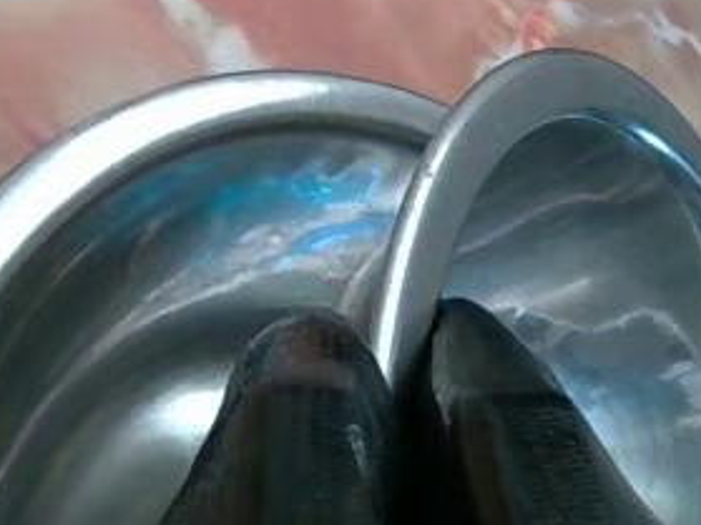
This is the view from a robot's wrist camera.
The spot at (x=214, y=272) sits 6 inches from the camera.
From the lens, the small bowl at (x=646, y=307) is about 6 inches away.
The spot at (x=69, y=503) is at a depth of 5 inches.
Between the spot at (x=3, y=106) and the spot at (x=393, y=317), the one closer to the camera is the spot at (x=393, y=317).
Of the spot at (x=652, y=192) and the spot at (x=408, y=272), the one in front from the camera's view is the spot at (x=408, y=272).
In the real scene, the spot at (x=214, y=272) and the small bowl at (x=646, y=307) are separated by 3 inches, point to point.
